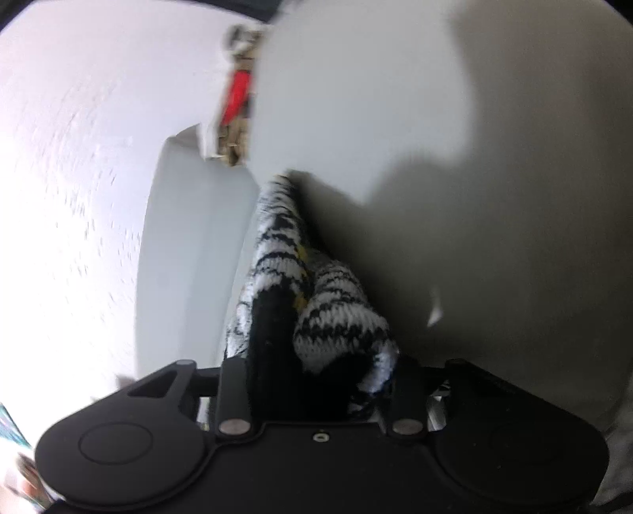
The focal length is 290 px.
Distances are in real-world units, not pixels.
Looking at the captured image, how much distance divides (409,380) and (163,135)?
720 mm

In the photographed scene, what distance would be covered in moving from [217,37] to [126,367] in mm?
1058

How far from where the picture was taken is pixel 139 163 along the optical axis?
57.5 centimetres

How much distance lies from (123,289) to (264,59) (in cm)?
72.7

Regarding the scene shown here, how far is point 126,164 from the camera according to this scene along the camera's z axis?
563 millimetres

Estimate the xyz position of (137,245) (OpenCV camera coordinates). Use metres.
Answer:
(-0.498, -0.071, 0.672)

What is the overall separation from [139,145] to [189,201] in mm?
227

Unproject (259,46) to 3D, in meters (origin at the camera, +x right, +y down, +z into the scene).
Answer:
(-0.093, -0.330, 0.329)

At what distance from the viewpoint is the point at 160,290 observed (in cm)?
63.3

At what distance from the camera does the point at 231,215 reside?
55.2 cm

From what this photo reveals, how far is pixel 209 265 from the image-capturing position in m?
0.60

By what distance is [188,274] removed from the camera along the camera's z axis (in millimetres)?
609

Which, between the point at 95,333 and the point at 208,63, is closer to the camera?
the point at 208,63

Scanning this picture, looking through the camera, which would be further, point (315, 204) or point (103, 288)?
point (103, 288)

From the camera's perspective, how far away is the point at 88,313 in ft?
2.31

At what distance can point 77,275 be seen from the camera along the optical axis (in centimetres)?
64.1

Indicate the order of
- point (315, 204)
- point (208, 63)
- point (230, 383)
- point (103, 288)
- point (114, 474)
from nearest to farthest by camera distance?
point (114, 474) < point (230, 383) < point (315, 204) < point (208, 63) < point (103, 288)

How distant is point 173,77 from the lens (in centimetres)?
49.9

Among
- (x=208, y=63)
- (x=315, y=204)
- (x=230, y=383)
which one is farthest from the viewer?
(x=208, y=63)

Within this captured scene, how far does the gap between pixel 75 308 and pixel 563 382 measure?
106.2cm

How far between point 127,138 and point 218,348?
0.57m

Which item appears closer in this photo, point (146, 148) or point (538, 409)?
point (538, 409)

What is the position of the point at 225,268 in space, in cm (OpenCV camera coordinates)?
(-20.7, -0.9, 59.7)
